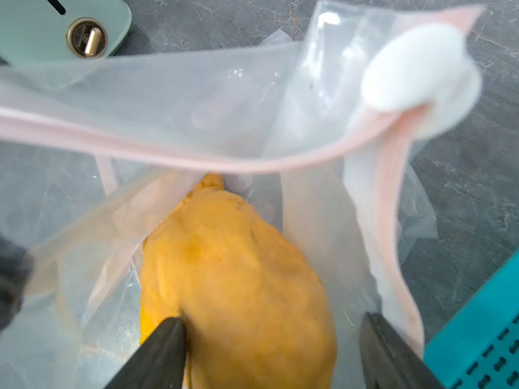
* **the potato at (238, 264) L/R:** left
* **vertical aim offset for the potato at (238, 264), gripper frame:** 2 cm up
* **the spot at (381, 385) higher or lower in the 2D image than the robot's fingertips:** lower
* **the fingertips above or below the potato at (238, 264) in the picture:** below
